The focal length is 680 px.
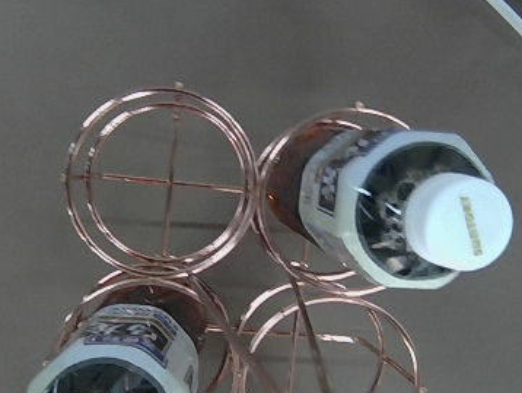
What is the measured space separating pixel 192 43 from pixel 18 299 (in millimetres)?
192

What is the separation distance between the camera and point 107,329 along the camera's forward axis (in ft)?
0.907

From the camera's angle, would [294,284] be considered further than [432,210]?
Yes

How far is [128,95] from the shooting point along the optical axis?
0.420m

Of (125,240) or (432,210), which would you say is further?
(125,240)

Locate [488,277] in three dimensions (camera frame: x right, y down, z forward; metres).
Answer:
(0.142, 0.051, 0.427)

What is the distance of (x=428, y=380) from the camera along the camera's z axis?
16.80 inches

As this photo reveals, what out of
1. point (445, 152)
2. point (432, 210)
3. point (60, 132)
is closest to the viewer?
point (432, 210)

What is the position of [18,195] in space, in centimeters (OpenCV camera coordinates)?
(-15.1, -0.1, 41.8)

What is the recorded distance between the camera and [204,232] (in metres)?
0.422

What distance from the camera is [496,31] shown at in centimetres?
42.7

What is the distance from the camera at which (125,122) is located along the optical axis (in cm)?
42.1

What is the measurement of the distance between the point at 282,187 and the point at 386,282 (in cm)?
11.0

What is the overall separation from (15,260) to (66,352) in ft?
0.584

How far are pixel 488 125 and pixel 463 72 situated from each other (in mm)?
36

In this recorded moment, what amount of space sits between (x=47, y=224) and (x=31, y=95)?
0.261ft

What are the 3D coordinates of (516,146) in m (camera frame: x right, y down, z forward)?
(0.158, -0.030, 0.427)

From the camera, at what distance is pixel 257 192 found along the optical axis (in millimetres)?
408

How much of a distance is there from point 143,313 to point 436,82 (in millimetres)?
236

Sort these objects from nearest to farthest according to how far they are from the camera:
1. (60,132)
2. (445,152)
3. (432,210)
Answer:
(432,210), (445,152), (60,132)

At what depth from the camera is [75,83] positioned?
0.419m

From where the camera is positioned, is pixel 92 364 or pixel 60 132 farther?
pixel 60 132

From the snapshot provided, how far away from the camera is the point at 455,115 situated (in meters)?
0.426
